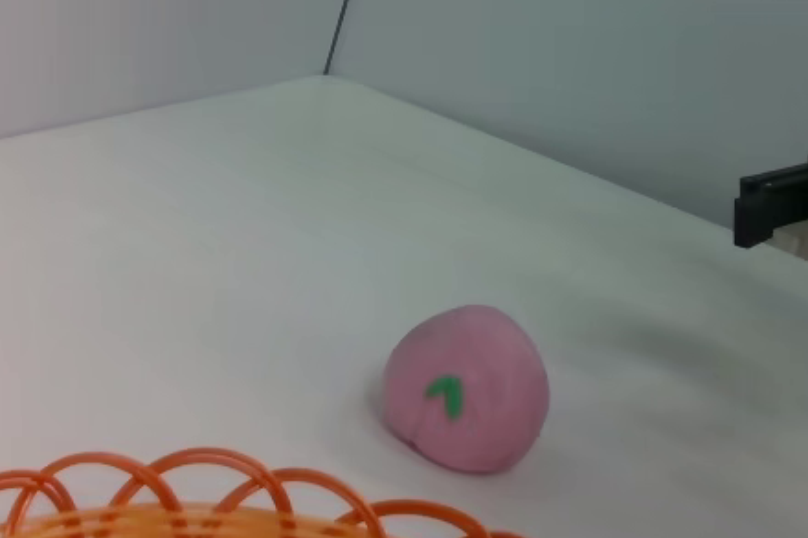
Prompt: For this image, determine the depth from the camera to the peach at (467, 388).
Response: Somewhere near 40.9 centimeters.

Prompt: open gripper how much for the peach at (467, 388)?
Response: roughly 6.5 centimeters

